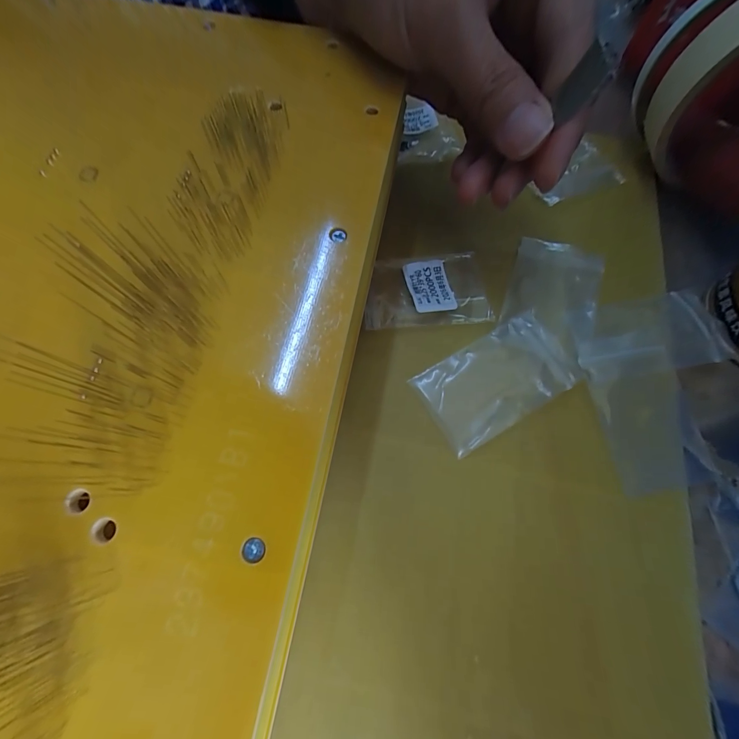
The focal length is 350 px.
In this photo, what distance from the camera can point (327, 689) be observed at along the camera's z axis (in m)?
0.11

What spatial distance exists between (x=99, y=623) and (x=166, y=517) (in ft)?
0.08

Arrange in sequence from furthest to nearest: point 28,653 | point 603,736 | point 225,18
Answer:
point 225,18
point 603,736
point 28,653

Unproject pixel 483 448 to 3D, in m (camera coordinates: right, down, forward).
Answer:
(0.046, 0.032, 0.138)

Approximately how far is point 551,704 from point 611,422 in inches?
3.93

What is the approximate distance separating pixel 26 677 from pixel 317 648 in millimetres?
74

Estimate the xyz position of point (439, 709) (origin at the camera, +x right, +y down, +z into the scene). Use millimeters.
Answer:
(22, 107, 108)

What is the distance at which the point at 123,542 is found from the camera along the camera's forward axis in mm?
82

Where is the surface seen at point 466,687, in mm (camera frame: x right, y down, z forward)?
(31, 102, 111)

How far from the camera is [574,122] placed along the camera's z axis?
10.5 centimetres

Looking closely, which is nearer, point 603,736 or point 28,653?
point 28,653

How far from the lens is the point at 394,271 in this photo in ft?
0.56

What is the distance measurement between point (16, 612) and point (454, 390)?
0.14 meters

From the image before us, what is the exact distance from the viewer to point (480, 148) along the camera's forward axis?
0.13m

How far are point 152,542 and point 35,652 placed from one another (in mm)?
30

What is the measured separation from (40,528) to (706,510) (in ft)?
0.72

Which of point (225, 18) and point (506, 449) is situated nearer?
point (506, 449)

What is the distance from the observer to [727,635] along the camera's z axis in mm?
121

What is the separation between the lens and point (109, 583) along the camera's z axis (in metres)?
0.08

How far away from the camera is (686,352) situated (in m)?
0.15

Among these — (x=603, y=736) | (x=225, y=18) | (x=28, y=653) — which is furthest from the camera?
(x=225, y=18)

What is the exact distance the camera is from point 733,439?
14.5cm
